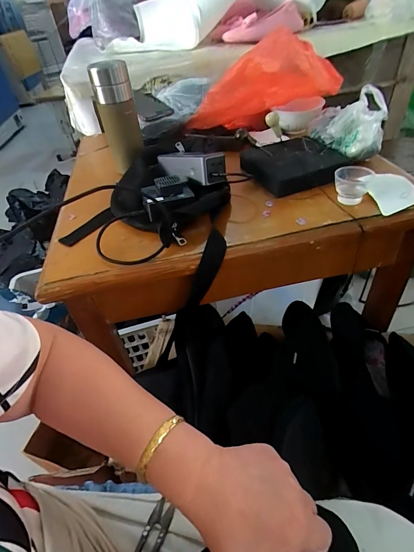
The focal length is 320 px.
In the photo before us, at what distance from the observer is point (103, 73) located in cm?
53.6

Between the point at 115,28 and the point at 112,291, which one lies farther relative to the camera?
the point at 115,28

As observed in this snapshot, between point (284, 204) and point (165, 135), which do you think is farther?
point (165, 135)

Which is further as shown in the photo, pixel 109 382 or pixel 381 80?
pixel 381 80

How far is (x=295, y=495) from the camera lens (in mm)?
252

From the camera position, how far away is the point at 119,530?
33.7cm

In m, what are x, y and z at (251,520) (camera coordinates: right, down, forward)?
(0.033, 0.180, 0.236)

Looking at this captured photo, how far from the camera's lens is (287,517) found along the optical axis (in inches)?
9.36

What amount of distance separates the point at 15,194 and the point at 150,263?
143.6 cm

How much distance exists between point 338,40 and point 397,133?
38.4 centimetres

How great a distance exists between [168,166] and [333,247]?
0.315m

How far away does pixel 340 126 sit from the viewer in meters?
0.565

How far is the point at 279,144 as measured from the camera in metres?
0.620

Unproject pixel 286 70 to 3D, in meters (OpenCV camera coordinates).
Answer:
(0.163, -0.421, 0.653)

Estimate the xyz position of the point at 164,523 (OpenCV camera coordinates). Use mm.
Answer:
(-46, 264, 342)

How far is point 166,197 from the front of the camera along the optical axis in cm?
49.9

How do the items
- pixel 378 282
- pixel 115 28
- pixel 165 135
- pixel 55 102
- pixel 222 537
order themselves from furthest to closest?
pixel 55 102
pixel 115 28
pixel 165 135
pixel 378 282
pixel 222 537

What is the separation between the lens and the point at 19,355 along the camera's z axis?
25.7cm

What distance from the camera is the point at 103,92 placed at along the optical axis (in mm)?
565

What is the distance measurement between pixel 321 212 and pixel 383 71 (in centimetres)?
83.0

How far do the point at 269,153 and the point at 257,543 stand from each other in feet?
1.892

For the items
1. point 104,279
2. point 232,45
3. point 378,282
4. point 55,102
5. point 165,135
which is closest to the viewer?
point 104,279

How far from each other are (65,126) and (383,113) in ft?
6.425
